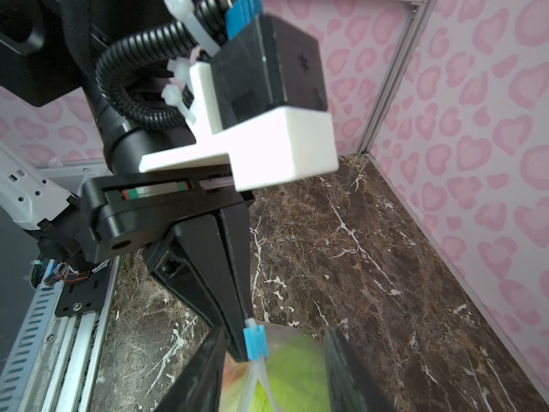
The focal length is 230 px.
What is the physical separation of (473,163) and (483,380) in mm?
383

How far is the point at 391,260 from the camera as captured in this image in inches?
20.74

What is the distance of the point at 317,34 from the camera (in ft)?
1.85

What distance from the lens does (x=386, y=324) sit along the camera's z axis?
0.44 m

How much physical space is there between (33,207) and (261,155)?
1.360ft

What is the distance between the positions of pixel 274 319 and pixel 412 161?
0.54 meters

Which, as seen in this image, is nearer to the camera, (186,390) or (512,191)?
(186,390)

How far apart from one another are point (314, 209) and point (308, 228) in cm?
6.2

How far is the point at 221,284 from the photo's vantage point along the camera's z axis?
121 mm

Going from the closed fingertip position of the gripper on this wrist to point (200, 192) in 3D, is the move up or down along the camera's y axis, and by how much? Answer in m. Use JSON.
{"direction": "up", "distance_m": 0.057}

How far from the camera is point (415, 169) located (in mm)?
636

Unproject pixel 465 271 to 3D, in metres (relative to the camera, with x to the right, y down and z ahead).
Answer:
(0.435, 0.139, 0.527)

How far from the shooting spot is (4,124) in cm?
54.2

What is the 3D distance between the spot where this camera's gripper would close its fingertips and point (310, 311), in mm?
378

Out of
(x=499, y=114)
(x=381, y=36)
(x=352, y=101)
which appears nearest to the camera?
(x=499, y=114)

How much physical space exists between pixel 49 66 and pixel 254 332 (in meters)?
0.19

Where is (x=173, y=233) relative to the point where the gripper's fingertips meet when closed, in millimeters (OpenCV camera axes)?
(-47, -38, 17)

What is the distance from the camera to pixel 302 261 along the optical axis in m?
0.51

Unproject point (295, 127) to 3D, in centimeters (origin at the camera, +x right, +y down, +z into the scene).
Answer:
(0.6, -2.1, 6.5)

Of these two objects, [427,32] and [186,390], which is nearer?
[186,390]

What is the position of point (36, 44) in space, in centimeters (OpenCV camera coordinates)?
(-13.0, -8.3, 12.6)

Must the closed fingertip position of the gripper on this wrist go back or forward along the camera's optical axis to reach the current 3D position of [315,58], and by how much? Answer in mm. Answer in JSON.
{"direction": "back", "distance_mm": 22}

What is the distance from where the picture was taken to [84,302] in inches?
16.02

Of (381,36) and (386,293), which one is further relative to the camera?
(381,36)

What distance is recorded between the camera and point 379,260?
52.4 centimetres

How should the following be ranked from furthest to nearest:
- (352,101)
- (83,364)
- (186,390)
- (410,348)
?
(352,101), (410,348), (83,364), (186,390)

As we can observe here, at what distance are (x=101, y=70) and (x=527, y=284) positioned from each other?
65.4cm
